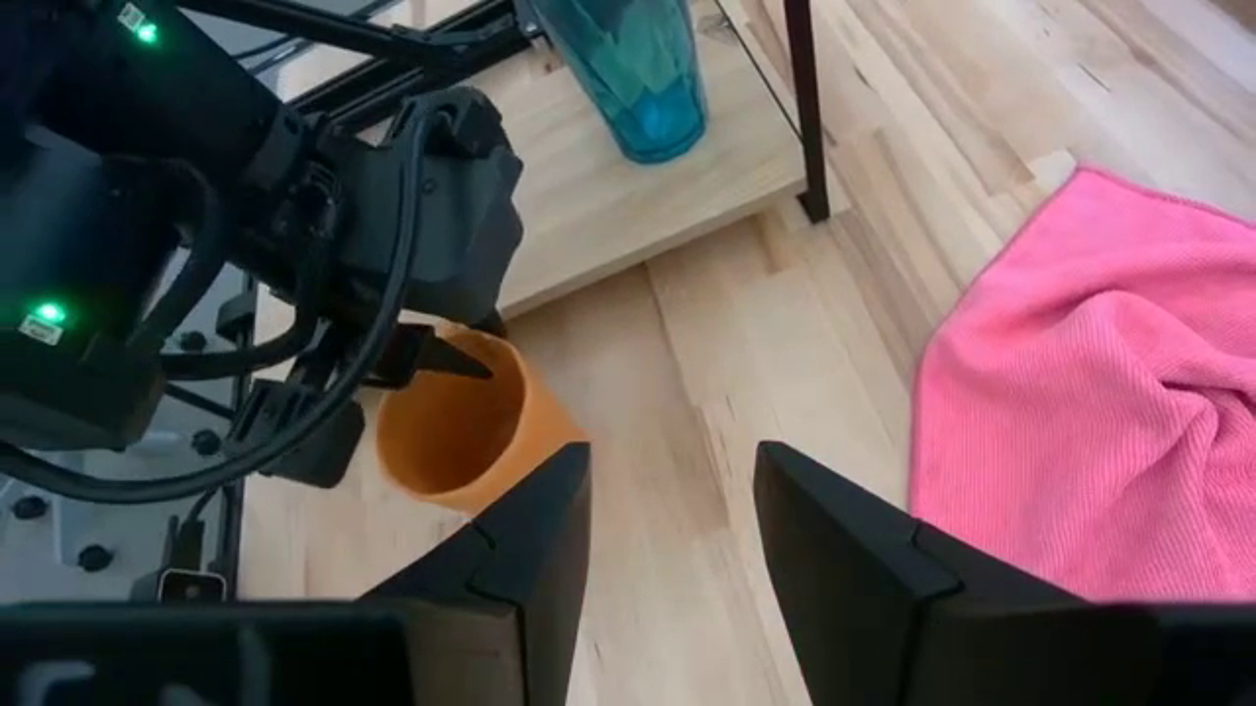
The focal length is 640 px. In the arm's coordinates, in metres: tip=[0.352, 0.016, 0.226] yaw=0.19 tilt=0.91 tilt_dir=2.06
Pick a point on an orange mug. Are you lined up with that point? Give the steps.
Orange mug: pixel (468, 430)
Spot straight below the gripper: (813, 617)
Gap right in the picture: about -0.166 m
Gap up in the picture: about 0.094 m
Picture right, in the arm's axes = (cos(yaw), sin(yaw)) = (cos(0.19), sin(0.19)) = (0.982, 0.189)
Picture up, in the arm's axes = (-sin(yaw), cos(yaw)) = (-0.189, 0.982)
Move = gap right * picture right + gap up * picture up = -0.166 * (0.982, 0.189) + 0.094 * (-0.189, 0.982) = (-0.181, 0.061) m
Goal = tip + move = (0.352, 0.016) + (-0.181, 0.061) = (0.171, 0.077) m
Length of the move = sqrt((-0.181)^2 + 0.061^2) = 0.191 m
Lined up (within 0.02 m)? 0.191 >= 0.02, so no
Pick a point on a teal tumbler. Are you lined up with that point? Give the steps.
Teal tumbler: pixel (621, 40)
Spot straight below the gripper: (813, 617)
Gap right in the picture: about -0.049 m
Gap up in the picture: about 0.268 m
Picture right, in the arm's axes = (cos(yaw), sin(yaw)) = (cos(0.19), sin(0.19)) = (0.982, 0.189)
Picture up, in the arm's axes = (-sin(yaw), cos(yaw)) = (-0.189, 0.982)
Move = gap right * picture right + gap up * picture up = -0.049 * (0.982, 0.189) + 0.268 * (-0.189, 0.982) = (-0.099, 0.254) m
Goal = tip + move = (0.352, 0.016) + (-0.099, 0.254) = (0.253, 0.270) m
Length of the move = sqrt((-0.099)^2 + 0.254^2) = 0.273 m
Lined up (within 0.02 m)? 0.273 >= 0.02, so no
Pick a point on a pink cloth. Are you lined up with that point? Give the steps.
Pink cloth: pixel (1084, 457)
Spot straight below the gripper: (813, 617)
Gap right in the picture: about 0.125 m
Gap up in the picture: about 0.058 m
Picture right, in the arm's axes = (cos(yaw), sin(yaw)) = (cos(0.19), sin(0.19)) = (0.982, 0.189)
Picture up, in the arm's axes = (-sin(yaw), cos(yaw)) = (-0.189, 0.982)
Move = gap right * picture right + gap up * picture up = 0.125 * (0.982, 0.189) + 0.058 * (-0.189, 0.982) = (0.112, 0.081) m
Goal = tip + move = (0.352, 0.016) + (0.112, 0.081) = (0.464, 0.097) m
Length of the move = sqrt(0.112^2 + 0.081^2) = 0.138 m
Lined up (within 0.02 m)? 0.138 >= 0.02, so no
